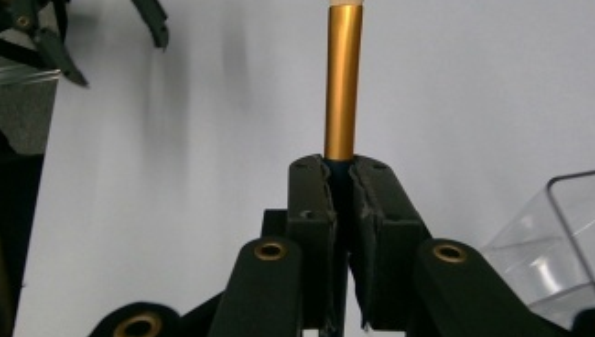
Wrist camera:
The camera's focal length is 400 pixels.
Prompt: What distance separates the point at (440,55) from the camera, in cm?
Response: 34.0

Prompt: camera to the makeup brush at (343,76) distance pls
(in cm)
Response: 9.2

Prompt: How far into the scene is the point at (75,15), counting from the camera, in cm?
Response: 40.6

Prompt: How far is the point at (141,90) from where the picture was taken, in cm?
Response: 35.4

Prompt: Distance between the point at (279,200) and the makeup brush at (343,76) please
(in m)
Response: 0.206

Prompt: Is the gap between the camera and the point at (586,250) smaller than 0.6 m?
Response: yes

